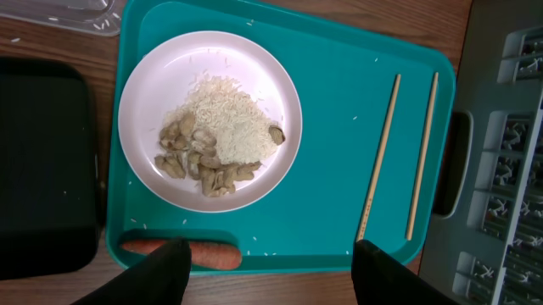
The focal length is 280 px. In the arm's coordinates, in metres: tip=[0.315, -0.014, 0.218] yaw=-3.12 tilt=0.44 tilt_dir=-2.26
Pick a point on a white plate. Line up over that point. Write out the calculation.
White plate: at (215, 53)
Going straight down, the gripper lands at: (214, 161)
Error right in the picture ≈ 0.003 m
Error up in the picture ≈ 0.110 m
Picture right, in the arm's axes = (cos(yaw), sin(yaw)) = (cos(-3.12), sin(-3.12)) = (-1.000, -0.022)
Picture up, in the arm's axes = (-sin(yaw), cos(yaw)) = (0.022, -1.000)
Move = error right × picture right + error up × picture up = 0.003 × (-1.000, -0.022) + 0.110 × (0.022, -1.000) = (-0.001, -0.110) m
New position = tip + move = (0.315, -0.014) + (-0.001, -0.110) = (0.314, -0.124) m
Distance to move = √((-0.001)² + (-0.110)²) = 0.110 m
Already lined up (within 0.02 m)? 0.110 ≥ 0.02, so no
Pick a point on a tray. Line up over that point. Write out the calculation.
Tray: at (291, 232)
Going straight down, the gripper lands at: (214, 161)
Error right in the picture ≈ 0.095 m
Error up in the picture ≈ -0.099 m
Picture right, in the arm's axes = (cos(yaw), sin(yaw)) = (cos(-3.12), sin(-3.12)) = (-1.000, -0.022)
Picture up, in the arm's axes = (-sin(yaw), cos(yaw)) = (0.022, -1.000)
Move = error right × picture right + error up × picture up = 0.095 × (-1.000, -0.022) + (-0.099) × (0.022, -1.000) = (-0.097, 0.097) m
New position = tip + move = (0.315, -0.014) + (-0.097, 0.097) = (0.218, 0.083) m
Distance to move = √((-0.097)² + 0.097²) = 0.137 m
Already lined up (within 0.02 m)? 0.137 ≥ 0.02, so no
